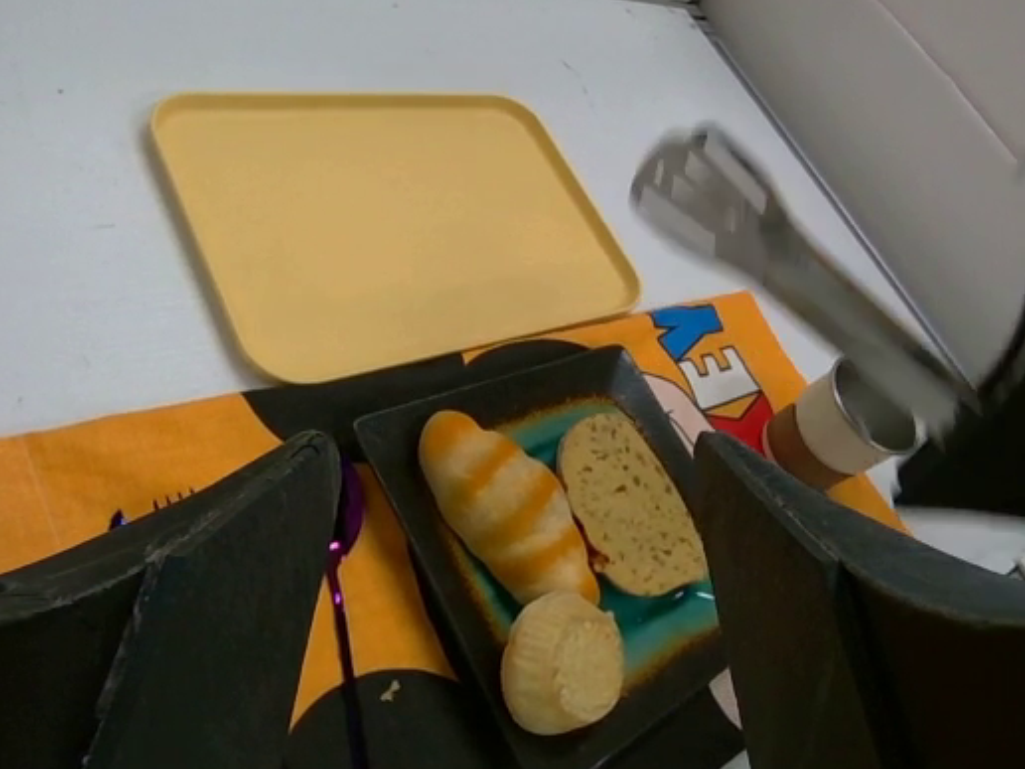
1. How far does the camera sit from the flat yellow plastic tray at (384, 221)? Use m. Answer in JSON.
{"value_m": 0.517}
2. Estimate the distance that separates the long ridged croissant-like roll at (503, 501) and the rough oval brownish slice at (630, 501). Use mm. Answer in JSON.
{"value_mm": 90}
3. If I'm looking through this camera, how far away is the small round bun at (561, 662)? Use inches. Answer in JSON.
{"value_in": 13.5}
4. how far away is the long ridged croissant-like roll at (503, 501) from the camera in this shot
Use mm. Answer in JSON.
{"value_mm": 393}
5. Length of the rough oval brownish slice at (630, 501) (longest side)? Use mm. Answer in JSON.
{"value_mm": 113}
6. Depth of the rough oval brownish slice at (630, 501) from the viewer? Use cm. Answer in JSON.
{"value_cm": 44.8}
